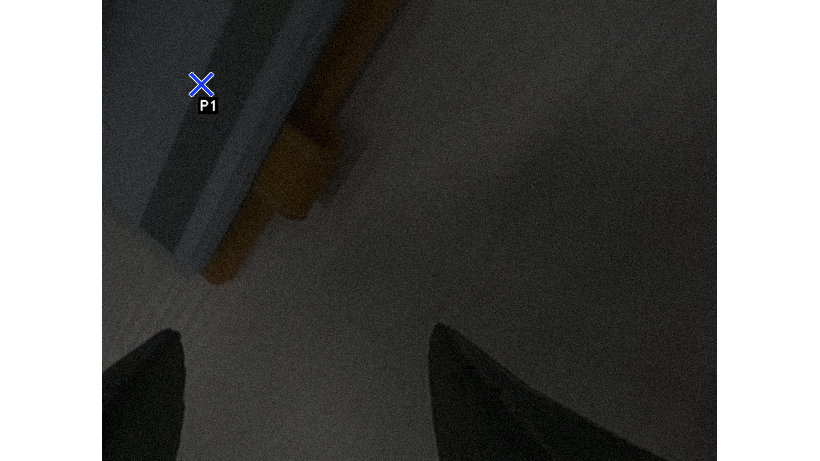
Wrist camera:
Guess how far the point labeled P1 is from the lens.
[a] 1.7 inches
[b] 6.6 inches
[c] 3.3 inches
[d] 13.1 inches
b
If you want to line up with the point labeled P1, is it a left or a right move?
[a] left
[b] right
a
